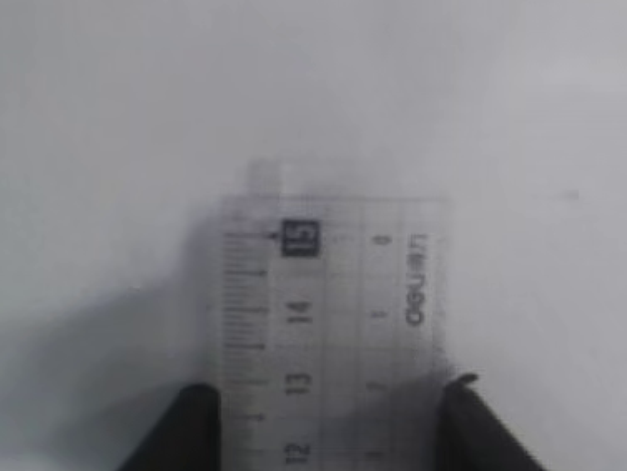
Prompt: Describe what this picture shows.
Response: A clear plastic ruler with dark markings sits between two dark gripper fingers against a plain pale grey surface.

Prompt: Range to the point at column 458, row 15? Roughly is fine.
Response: Estimated at 11 centimetres.

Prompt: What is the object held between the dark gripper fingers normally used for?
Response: It is used for measuring lengths and drawing straight lines.

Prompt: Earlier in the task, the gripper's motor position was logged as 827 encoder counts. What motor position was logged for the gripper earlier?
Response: 827 encoder counts

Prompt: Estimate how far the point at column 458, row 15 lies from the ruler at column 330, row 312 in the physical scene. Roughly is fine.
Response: Close to 4 centimetres.

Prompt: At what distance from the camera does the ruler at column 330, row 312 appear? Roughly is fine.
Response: Approximately 11 centimetres.

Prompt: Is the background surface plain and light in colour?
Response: Yes, it is.

